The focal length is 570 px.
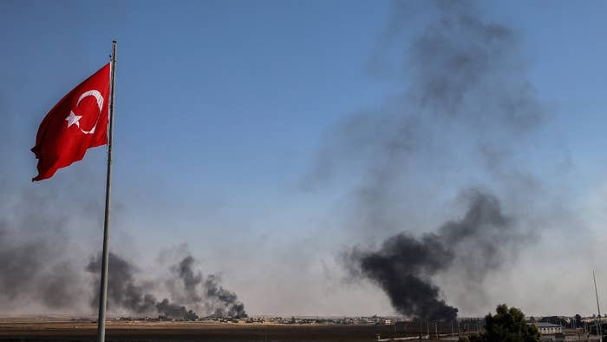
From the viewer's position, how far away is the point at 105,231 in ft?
62.2

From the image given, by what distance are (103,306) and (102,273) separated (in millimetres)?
1066

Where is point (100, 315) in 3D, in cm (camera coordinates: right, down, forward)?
(-654, 464, 1828)

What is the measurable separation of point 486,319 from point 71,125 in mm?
33529

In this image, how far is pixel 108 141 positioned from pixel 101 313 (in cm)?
590

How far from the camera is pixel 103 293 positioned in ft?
61.4

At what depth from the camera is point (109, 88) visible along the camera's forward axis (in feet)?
67.5

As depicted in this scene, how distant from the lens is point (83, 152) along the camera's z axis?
65.3 ft

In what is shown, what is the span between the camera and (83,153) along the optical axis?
19891 mm

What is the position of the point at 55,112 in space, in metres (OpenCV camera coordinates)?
(-8.83, -2.08, 20.22)

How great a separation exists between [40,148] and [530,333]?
36.0 m

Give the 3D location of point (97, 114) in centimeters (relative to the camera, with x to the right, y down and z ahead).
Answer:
(-734, -203, 2028)

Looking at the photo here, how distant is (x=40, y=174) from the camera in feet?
64.2

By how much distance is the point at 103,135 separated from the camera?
20.3 meters

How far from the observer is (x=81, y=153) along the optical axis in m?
19.9

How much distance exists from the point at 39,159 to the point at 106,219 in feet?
11.1

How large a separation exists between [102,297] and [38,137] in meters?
6.27

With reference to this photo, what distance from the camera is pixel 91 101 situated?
794 inches
